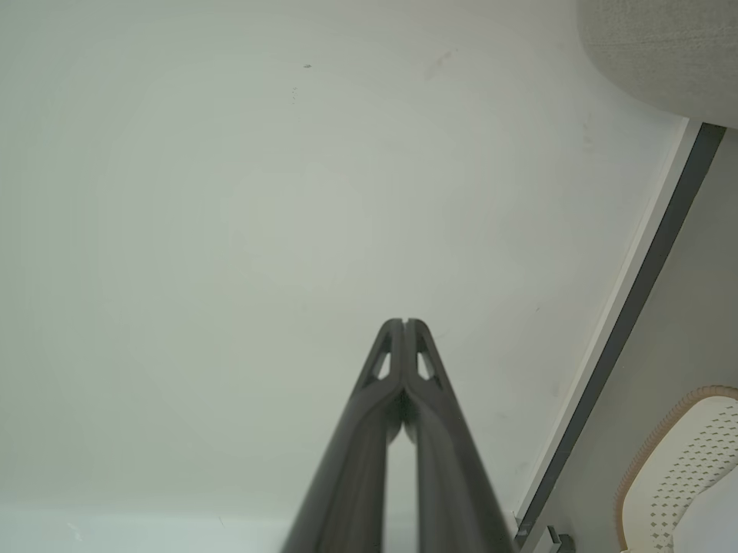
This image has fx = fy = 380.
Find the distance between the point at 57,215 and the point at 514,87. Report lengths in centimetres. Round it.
Looks like 68cm.
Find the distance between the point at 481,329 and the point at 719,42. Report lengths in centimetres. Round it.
Looks like 53cm.
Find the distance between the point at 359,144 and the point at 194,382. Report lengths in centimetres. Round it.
Looks like 54cm.
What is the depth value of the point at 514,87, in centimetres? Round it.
49cm, roughly.
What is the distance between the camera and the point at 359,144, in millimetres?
Roughly 532mm from the viewpoint.
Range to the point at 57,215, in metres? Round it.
It's 0.60m away.
